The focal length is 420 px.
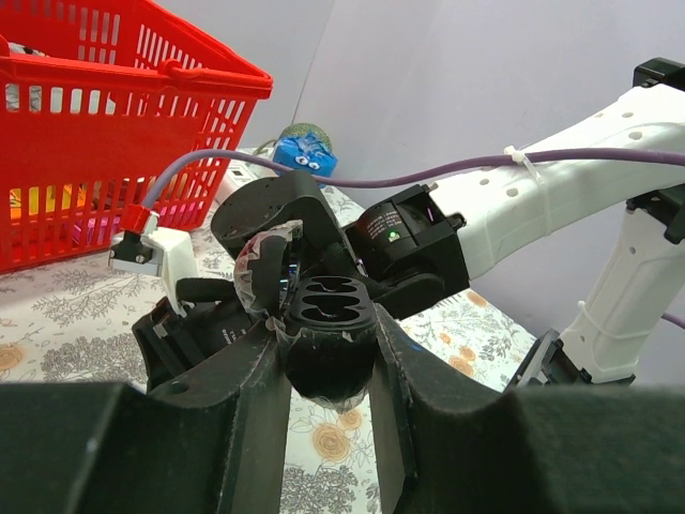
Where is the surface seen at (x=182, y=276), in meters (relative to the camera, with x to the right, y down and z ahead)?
(-0.109, 0.011, 0.302)

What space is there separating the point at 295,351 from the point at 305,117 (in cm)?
99.5

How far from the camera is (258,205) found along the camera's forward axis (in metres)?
0.247

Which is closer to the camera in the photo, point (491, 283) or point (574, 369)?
point (574, 369)

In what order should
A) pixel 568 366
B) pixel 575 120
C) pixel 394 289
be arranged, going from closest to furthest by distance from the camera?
pixel 394 289, pixel 568 366, pixel 575 120

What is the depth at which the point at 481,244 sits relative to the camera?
0.925 feet

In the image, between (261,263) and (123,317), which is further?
(123,317)

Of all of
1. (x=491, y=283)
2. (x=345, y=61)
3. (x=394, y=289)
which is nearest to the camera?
(x=394, y=289)

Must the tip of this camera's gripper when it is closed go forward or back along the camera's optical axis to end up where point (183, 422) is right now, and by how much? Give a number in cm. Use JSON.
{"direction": "back", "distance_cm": 11.7}

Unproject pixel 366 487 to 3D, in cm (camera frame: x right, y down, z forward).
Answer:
(0.6, 3.8, 7.1)

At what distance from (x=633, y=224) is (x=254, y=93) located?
0.413 metres

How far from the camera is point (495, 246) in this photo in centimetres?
28.9

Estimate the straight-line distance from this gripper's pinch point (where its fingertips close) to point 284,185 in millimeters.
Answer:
123

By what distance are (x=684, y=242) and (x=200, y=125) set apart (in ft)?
1.585

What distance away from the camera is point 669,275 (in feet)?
1.199

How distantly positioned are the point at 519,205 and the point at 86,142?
0.385 metres

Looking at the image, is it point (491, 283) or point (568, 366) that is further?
point (491, 283)

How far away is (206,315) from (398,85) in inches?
28.41

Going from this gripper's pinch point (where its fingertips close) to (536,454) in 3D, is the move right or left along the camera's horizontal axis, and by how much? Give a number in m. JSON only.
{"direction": "right", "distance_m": 0.017}

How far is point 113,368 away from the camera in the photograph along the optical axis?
1.301 ft

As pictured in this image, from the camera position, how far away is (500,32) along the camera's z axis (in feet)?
2.370

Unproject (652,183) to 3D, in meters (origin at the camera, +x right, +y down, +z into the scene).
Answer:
(0.221, -0.054, 0.288)

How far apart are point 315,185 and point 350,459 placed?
291 mm

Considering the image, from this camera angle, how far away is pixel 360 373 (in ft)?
0.278

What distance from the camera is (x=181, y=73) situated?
1.311ft

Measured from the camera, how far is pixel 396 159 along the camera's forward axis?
0.897 meters

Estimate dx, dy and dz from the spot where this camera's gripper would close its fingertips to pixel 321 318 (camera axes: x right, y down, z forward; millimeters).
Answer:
(-2, -3, -37)
